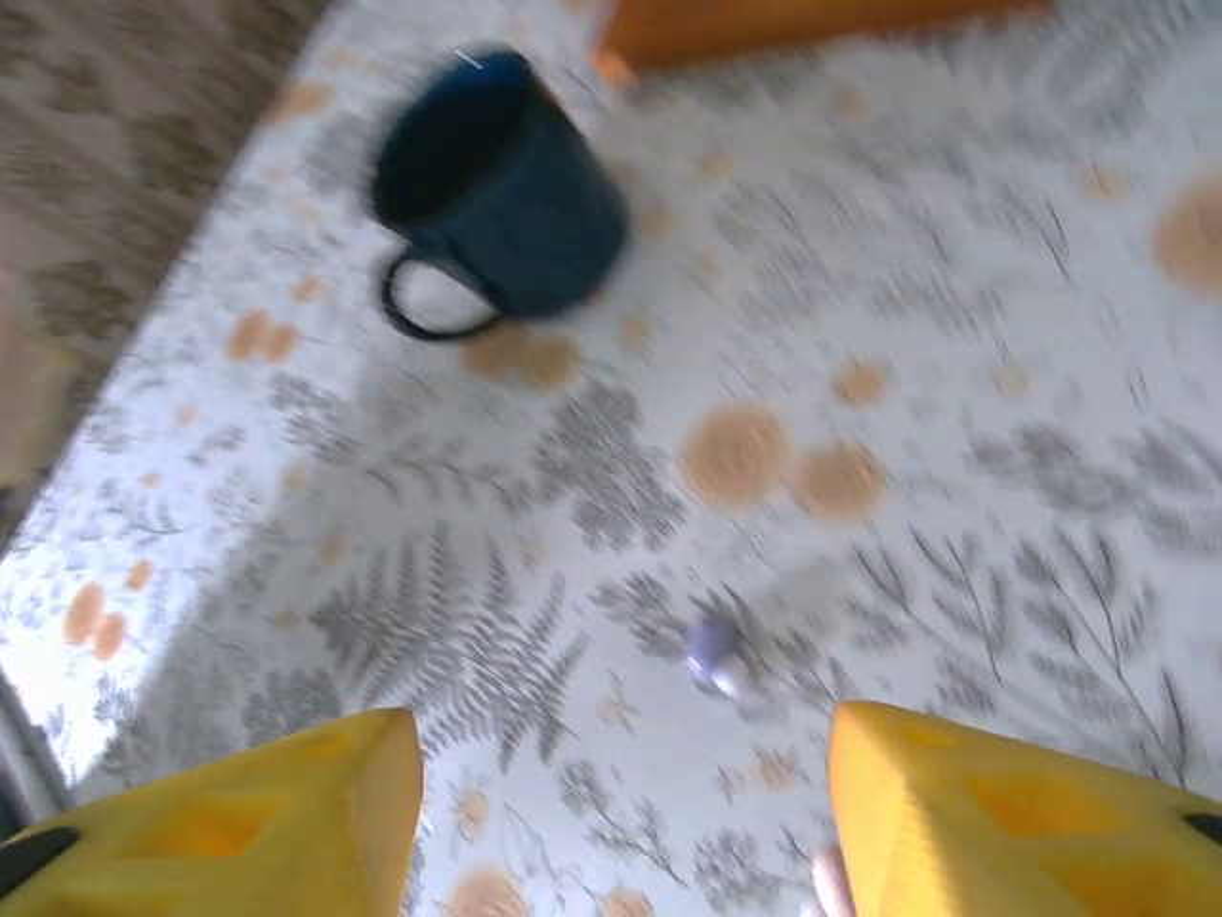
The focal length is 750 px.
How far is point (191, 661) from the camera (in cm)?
39.8
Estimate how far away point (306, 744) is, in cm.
8.0
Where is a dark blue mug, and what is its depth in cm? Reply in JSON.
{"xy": [499, 199], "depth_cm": 28.1}
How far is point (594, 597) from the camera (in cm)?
29.2
